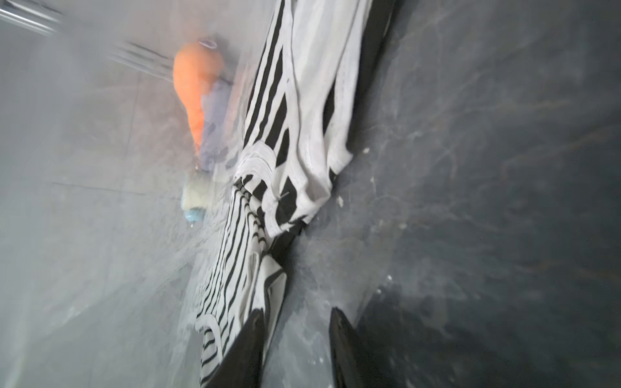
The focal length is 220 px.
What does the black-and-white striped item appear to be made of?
It appears to be made of fabric.
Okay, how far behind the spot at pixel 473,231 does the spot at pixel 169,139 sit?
0.462 metres
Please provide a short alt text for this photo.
A tilted view shows dark gripper fingers near a crumpled striped cloth on a dark grey surface, with a blurred orange object beyond a hazy area.
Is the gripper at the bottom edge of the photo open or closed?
The gripper is open, with a visible gap between its two fingers.
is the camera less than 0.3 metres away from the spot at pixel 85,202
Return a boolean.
False
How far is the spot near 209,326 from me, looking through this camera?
0.258 metres
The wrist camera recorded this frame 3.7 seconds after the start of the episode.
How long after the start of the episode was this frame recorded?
The frame was recorded 3.7 seconds after the start of the episode.
